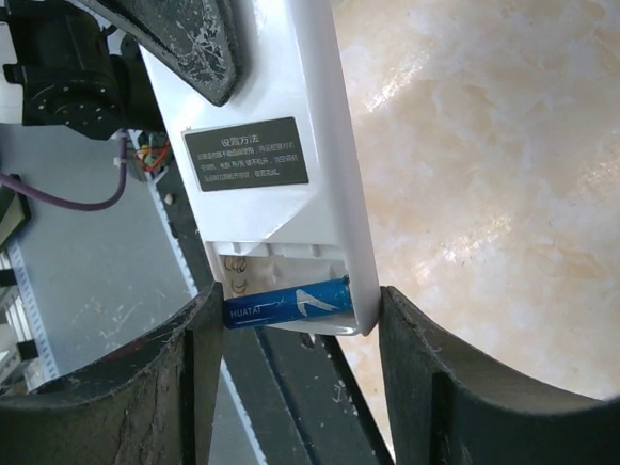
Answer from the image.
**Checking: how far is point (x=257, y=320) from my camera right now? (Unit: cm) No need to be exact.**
approx. 14 cm

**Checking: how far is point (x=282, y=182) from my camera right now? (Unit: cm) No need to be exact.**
approx. 12 cm

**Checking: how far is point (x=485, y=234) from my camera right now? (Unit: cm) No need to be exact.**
approx. 28 cm

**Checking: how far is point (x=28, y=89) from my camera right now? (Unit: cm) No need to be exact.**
approx. 32 cm

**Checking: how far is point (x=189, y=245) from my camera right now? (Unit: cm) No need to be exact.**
approx. 45 cm

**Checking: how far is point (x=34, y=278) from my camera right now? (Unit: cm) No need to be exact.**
approx. 68 cm

